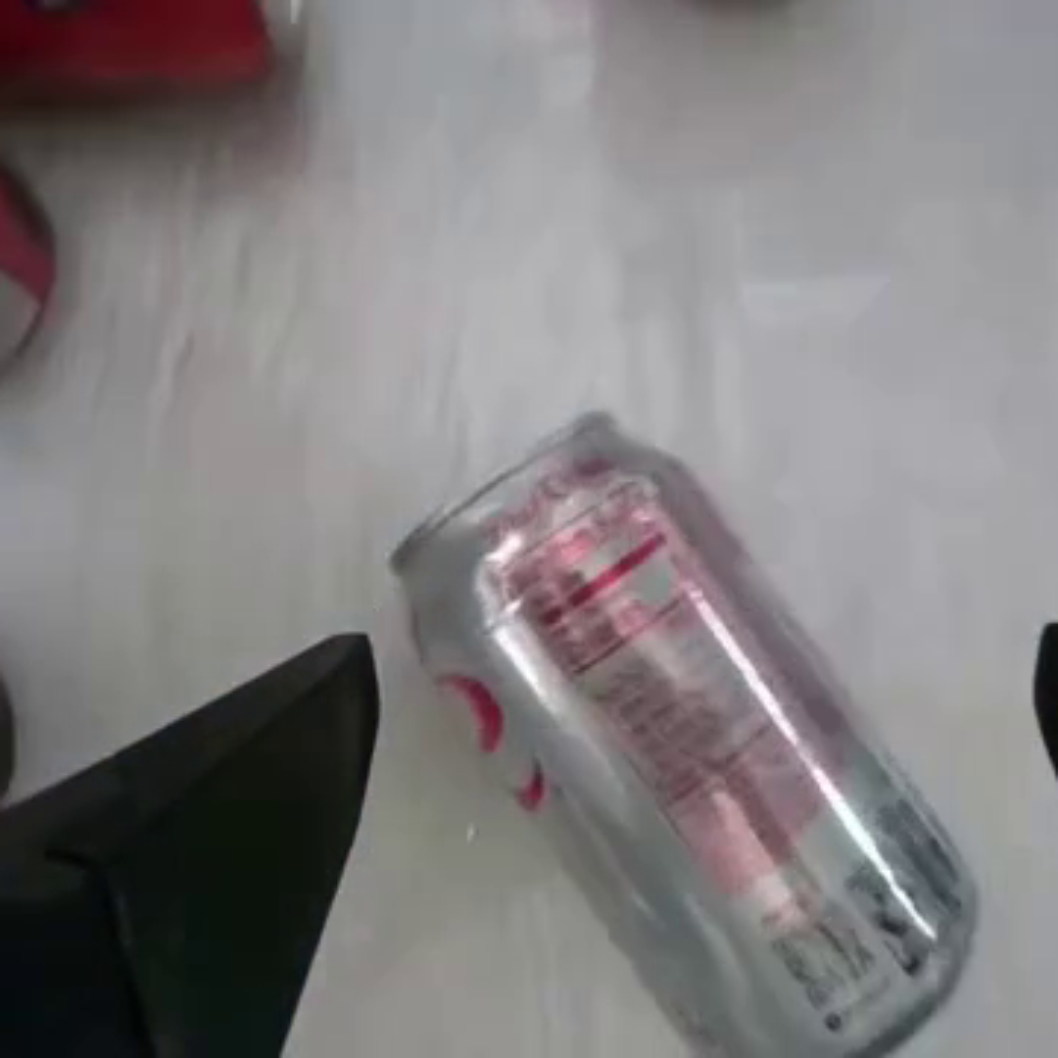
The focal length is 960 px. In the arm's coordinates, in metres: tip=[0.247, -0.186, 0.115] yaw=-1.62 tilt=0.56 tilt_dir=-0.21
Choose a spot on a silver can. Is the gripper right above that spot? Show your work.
Silver can: pixel (742, 827)
Going straight down, the gripper lands at: (628, 698)
Offset right in the image ~ 0.020 m
Offset up in the image ~ -0.021 m
Image right, in the arm's axes = (cos(yaw), sin(yaw)) = (cos(-1.62), sin(-1.62)) = (-0.049, -0.999)
Image up, in the arm's axes = (-sin(yaw), cos(yaw)) = (0.999, -0.049)
Move = offset right * image right + offset up * image up = 0.020 * (-0.049, -0.999) + (-0.021) * (0.999, -0.049) = (-0.022, -0.019) m
Goal = tip + move = (0.247, -0.186) + (-0.022, -0.019) = (0.225, -0.205) m
Length of the move = sqrt((-0.022)**2 + (-0.019)**2) = 0.029 m
Lined up (within 0.02 m)? 0.029 >= 0.02, so no
